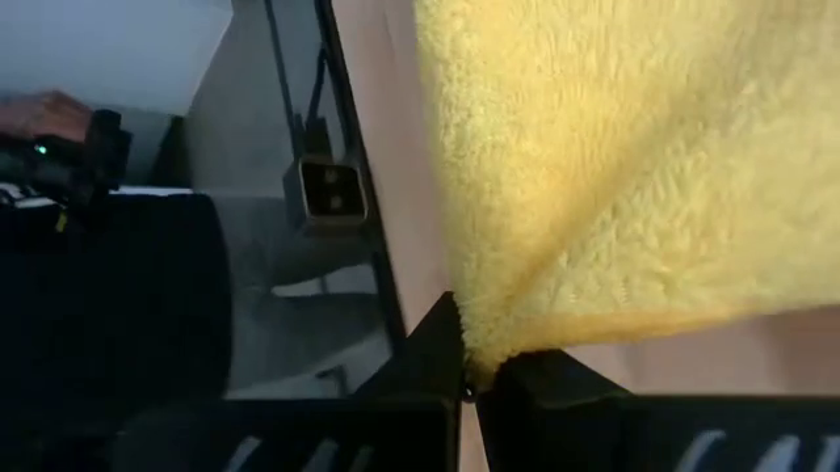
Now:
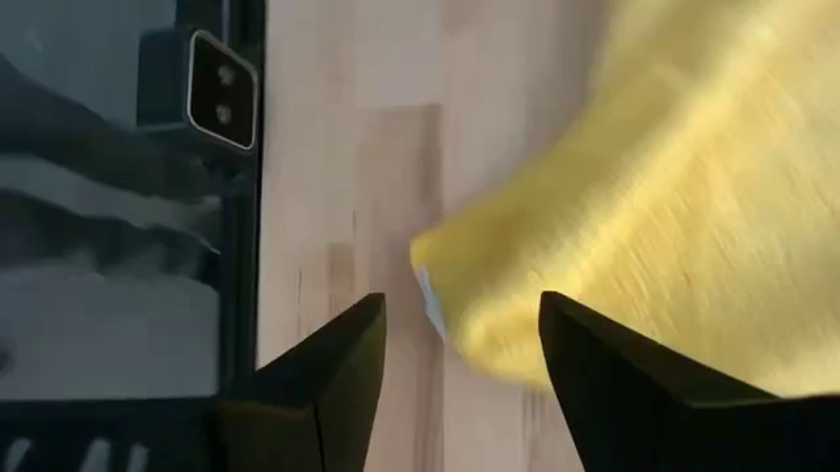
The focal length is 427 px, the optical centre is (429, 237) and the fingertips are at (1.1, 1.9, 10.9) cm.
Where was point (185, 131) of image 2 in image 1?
[310, 224]
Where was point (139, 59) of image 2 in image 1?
[284, 191]
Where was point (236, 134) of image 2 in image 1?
[350, 211]
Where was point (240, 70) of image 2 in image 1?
[343, 169]
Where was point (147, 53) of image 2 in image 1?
[285, 185]
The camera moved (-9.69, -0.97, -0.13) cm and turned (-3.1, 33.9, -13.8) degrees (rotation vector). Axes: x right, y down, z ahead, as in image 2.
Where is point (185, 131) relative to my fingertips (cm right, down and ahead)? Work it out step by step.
Same point in image 1: (310, 224)
Lens distortion: small
Without the rotation = (310, 224) rotated by (3.1, -33.9, 13.8) degrees = (-53, 106)
Shift in x = -53 − 185 = -238 px
Pixels from centre = -53 − 429 = -482 px
Depth = (focal length × move right − pixels from centre × move ahead) ÷ shift = (427 × (-9.69) − (-482) × (-0.13)) ÷ (-238) = (-4137.63 − 62.66) ÷ (-238) = -4200.29 ÷ (-238) = 17.6 cm
Right of the camera = (x − centre x) × depth ÷ focal length = (185 − 429) × 17.6 ÷ 427 = -10.1 cm
Down from the camera = (y − centre y) × depth ÷ focal length = (131 − 237) × 17.6 ÷ 427 = -4.4 cm
Offset = (right, down, depth) − fingertips = (-10.1, -4.4, 17.6) − (1.1, 1.9, 10.9) = (-11.2, -6.3, 6.7) cm
Is that point where the fingertips would close? no
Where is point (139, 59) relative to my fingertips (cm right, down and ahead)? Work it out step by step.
Same point in image 1: (284, 191)
Lens distortion: small
Without the rotation = (284, 191) rotated by (3.1, -33.9, 13.8) degrees = (-98, 41)
Shift in x = -98 − 139 = -237 px
Pixels from centre = -98 − 429 = -527 px
Depth = (focal length × move right − pixels from centre × move ahead) ÷ shift = (427 × (-9.69) − (-527) × (-0.13)) ÷ (-237) = (-4137.63 − 68.51) ÷ (-237) = -4206.14 ÷ (-237) = 17.7 cm
Right of the camera = (x − centre x) × depth ÷ focal length = (139 − 429) × 17.7 ÷ 427 = -12.0 cm
Down from the camera = (y − centre y) × depth ÷ focal length = (59 − 237) × 17.7 ÷ 427 = -7.4 cm
Offset = (right, down, depth) − fingertips = (-12.0, -7.4, 17.7) − (1.1, 1.9, 10.9) = (-13.1, -9.3, 6.8) cm
Is that point where the fingertips would close? no
